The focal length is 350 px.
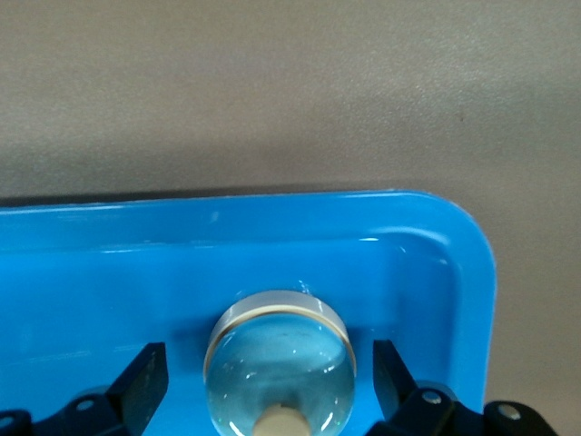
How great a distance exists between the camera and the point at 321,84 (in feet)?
0.440

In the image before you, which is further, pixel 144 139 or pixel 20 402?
pixel 20 402

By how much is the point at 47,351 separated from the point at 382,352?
5.67 inches

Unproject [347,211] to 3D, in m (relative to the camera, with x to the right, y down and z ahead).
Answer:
(0.018, -0.003, 0.114)

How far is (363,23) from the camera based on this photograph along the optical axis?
0.425 feet

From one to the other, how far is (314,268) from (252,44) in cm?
9.1

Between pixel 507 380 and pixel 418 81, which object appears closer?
pixel 418 81

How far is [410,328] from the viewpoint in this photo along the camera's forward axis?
0.151 m

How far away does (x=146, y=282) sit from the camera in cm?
14.8

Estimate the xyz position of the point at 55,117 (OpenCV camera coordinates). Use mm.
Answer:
(-90, -39, 133)

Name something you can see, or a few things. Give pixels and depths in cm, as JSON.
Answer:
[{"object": "blue bell", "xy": [280, 364], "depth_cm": 12.4}]

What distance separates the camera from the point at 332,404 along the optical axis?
12.8 cm

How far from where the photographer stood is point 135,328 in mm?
153

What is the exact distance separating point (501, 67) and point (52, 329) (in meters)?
0.215

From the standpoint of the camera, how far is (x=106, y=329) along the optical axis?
0.152 metres

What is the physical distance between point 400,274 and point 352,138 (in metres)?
0.061

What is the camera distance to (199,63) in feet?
0.428
